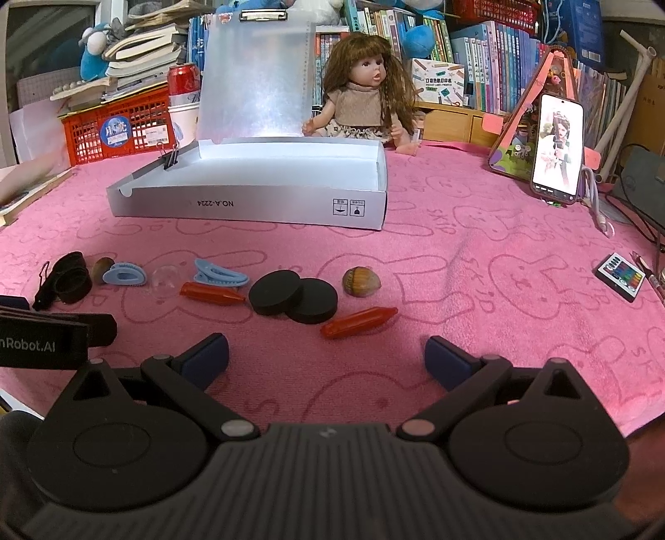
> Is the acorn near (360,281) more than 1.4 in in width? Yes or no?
No
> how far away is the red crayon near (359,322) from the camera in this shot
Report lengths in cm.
About 16.5 cm
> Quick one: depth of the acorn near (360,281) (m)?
About 0.187 m
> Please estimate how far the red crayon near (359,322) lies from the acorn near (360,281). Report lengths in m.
About 0.030 m
